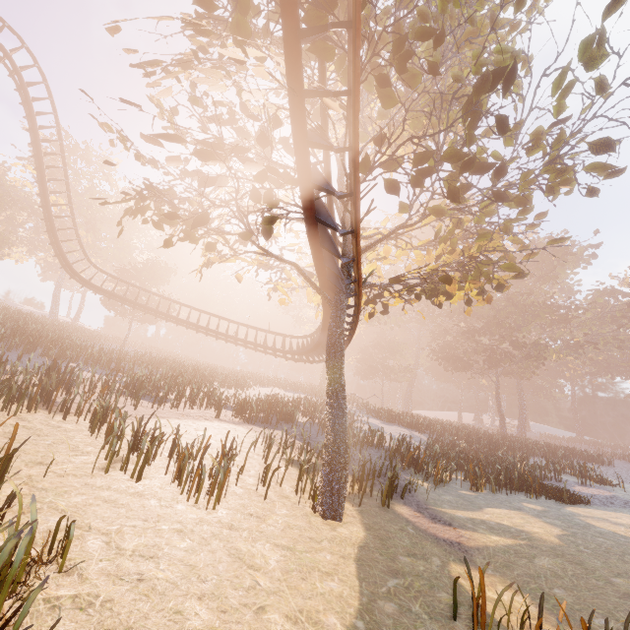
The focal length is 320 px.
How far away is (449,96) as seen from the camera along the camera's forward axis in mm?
11812

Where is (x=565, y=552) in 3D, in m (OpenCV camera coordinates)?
(6.77, 6.42, 8.51)

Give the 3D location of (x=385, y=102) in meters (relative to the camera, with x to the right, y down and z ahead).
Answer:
(1.60, -4.82, 7.16)

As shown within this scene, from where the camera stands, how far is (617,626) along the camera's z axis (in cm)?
564

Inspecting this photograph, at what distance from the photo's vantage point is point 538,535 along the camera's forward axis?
9.59 meters

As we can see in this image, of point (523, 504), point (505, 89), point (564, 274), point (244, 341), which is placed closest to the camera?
point (505, 89)

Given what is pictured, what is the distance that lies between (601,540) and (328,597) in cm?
991

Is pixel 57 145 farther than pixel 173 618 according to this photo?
Yes

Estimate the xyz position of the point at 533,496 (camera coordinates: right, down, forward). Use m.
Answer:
(10.24, 8.53, 14.79)

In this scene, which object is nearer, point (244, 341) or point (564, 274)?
point (244, 341)

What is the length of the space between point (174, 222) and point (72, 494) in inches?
287

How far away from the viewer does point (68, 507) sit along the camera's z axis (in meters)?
5.98

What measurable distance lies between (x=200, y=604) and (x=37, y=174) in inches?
1212

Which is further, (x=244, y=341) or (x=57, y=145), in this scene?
(x=57, y=145)

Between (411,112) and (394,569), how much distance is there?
14.5 metres

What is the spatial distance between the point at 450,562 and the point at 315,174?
9720mm

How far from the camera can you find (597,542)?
945 centimetres

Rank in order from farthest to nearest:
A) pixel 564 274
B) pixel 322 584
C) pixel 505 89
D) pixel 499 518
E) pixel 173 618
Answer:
pixel 564 274 > pixel 499 518 > pixel 505 89 > pixel 322 584 > pixel 173 618

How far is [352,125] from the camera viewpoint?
608cm

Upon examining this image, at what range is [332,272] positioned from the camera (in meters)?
9.70

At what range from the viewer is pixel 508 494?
14883 millimetres

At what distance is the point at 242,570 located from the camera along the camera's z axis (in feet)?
17.8

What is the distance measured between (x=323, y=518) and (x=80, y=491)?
5.54m
